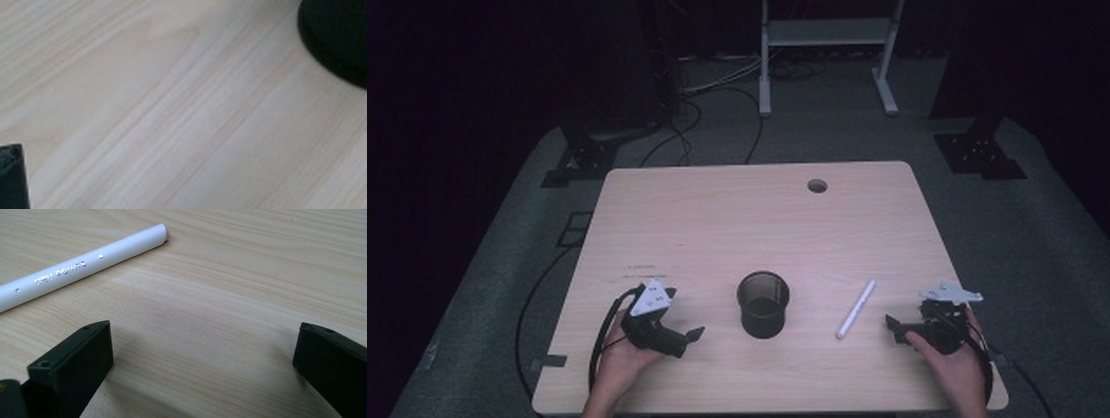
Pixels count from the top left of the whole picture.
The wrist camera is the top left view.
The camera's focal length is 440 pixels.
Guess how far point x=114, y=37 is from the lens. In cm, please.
20.6
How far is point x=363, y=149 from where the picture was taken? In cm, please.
16.2
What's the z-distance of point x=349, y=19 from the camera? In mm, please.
167
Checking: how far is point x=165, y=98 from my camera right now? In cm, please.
18.1
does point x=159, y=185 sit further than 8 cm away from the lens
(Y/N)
Y
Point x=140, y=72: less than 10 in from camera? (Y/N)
Y
